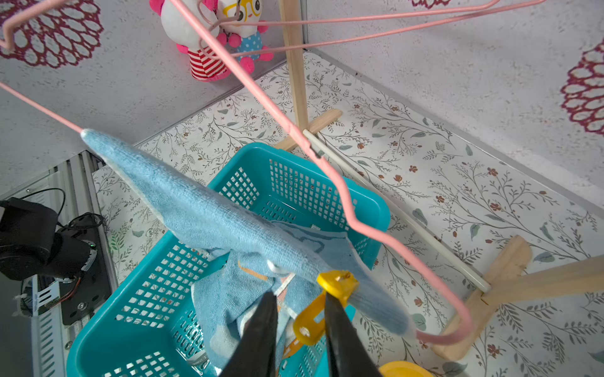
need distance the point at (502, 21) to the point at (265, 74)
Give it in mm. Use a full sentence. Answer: As the crow flies, the point at (502, 21) to the point at (265, 74) is 566 mm.
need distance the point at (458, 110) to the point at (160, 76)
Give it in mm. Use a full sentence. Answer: As the crow flies, the point at (458, 110) to the point at (160, 76) is 765 mm.
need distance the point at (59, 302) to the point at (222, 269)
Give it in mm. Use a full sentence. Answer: As the crow flies, the point at (59, 302) to the point at (222, 269) is 318 mm.
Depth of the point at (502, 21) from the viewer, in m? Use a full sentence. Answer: The point at (502, 21) lies at roughly 0.366 m from the camera.
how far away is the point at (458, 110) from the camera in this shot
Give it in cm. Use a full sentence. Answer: In camera coordinates, the point at (458, 110) has a depth of 49.7 cm.
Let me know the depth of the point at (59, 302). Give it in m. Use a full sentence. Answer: From the viewpoint of this photo, the point at (59, 302) is 0.362 m away.
